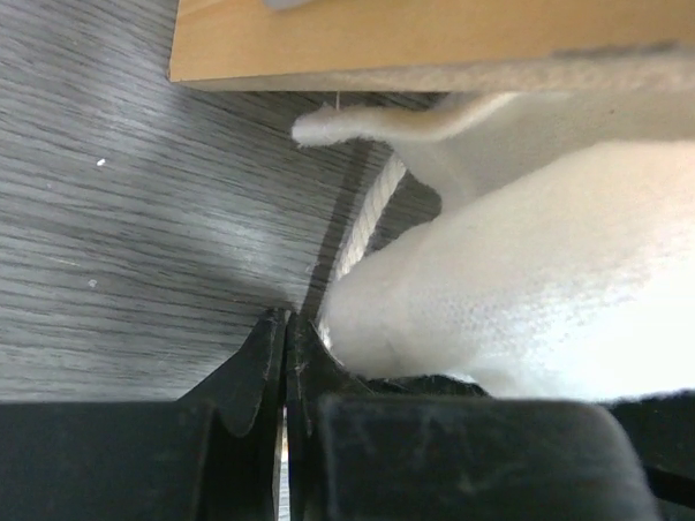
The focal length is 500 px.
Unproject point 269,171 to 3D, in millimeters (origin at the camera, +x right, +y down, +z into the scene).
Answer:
(-22, -25, 136)

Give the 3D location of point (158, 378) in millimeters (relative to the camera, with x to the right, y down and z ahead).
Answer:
(-53, 33, 135)

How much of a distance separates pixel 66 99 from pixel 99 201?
24 millimetres

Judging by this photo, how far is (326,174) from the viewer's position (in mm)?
146

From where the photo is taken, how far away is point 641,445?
117 mm

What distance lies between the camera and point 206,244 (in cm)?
13.2

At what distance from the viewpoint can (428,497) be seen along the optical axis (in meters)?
0.031

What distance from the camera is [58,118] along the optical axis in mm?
105

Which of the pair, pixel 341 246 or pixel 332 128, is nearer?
pixel 332 128

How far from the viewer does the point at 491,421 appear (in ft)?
0.113

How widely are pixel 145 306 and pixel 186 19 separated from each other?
7.1cm

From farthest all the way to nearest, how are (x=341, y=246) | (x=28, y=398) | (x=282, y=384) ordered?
(x=341, y=246) → (x=28, y=398) → (x=282, y=384)

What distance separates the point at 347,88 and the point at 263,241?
85 millimetres

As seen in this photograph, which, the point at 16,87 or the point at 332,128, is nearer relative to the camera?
the point at 332,128

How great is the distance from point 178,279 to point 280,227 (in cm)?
3.3

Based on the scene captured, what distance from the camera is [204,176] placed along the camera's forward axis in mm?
127

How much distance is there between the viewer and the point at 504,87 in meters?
0.043

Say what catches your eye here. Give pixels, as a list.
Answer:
- cream ruffle (553, 281)
- thin white cord (372, 218)
